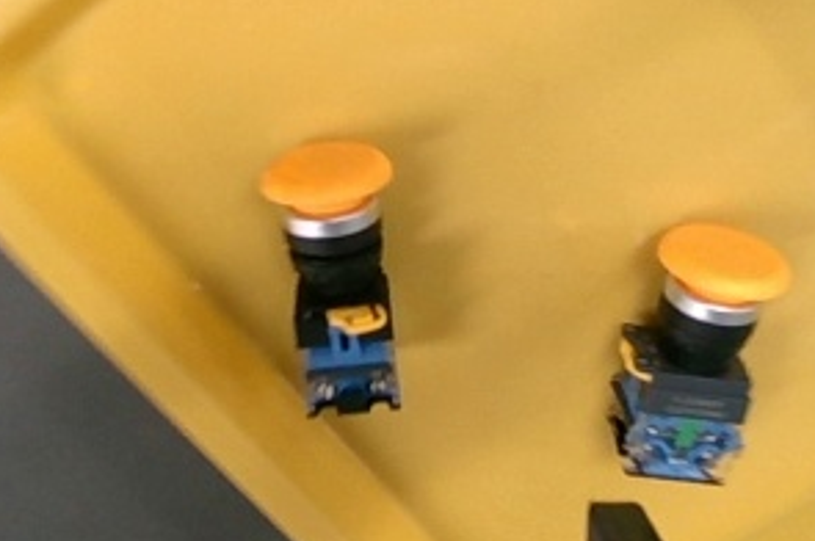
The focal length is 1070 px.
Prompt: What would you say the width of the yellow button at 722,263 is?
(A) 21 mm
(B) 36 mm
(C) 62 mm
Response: B

